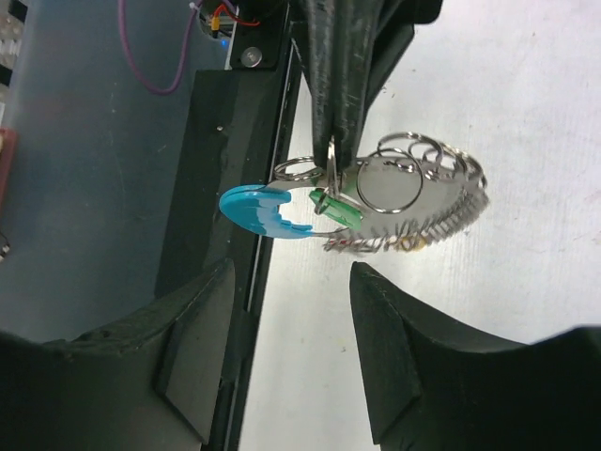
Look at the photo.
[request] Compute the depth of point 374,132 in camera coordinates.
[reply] 0.452 meters.
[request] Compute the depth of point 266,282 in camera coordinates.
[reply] 0.465 meters.
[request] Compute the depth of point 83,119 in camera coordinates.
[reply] 0.586 meters.
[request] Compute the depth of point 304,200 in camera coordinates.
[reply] 0.463 meters.
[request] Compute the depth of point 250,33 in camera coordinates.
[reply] 0.511 meters.
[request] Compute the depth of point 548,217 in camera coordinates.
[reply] 0.387 meters.
